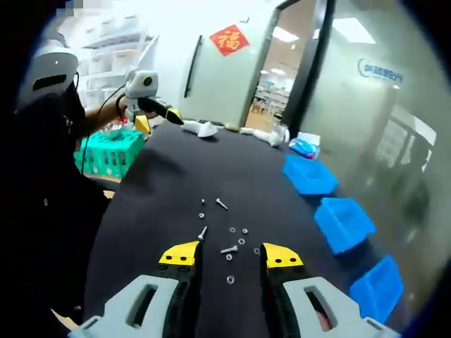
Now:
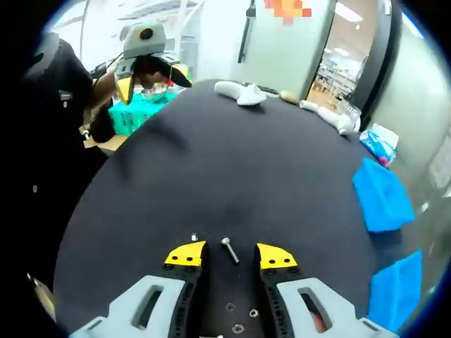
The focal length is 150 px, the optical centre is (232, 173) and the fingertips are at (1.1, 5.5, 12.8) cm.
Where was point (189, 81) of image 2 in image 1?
[182, 120]
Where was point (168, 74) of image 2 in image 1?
[163, 115]
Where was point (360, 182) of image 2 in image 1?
[287, 170]
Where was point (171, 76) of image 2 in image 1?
[167, 116]
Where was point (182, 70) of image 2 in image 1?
[176, 113]
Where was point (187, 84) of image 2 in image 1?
[180, 123]
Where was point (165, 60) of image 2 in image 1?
[160, 104]
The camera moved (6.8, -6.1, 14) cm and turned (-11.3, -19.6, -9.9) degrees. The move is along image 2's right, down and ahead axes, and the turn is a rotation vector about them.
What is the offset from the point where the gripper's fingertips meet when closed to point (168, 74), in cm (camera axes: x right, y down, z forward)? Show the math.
Match in image 1: (163, 115)
Lens distortion: significant, but it mostly cancels in the depth
With the camera's turn undone = (163, 115) rotated by (11.3, 19.6, 9.9) degrees = (228, 77)
Parallax in x = 228 − 168 = 60 px
Pixels from centre = 228 − 232 = -4 px
Depth = (focal length × move right − pixels from centre × move ahead) / parallax = (150 × 6.8 − (-4) × 14) / 60 = (1020 − (-56)) / 60 = 1076 / 60 = 17.9 cm
Right of the camera ≈ -10.0 cm
Down from the camera ≈ -15.4 cm
From the fingertips = (right, down, depth) − fingertips = (-10.0, -15.4, 17.9) − (1.1, 5.5, 12.8) = (-11.1, -20.9, 5.1) cm
Between the fingers? no
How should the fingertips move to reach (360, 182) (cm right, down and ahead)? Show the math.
Match in image 1: (287, 170)
Lens distortion: too large to triangulate
Depth by eye ≈ 19.2 cm
Right of the camera ≈ 22.6 cm
Down from the camera ≈ 1.6 cm
From the fingertips = (right, down, depth) − fingertips = (22.6, 1.6, 19.2) − (1.1, 5.5, 12.8) = (21.5, -3.9, 6.4) cm
Between the fingers? no
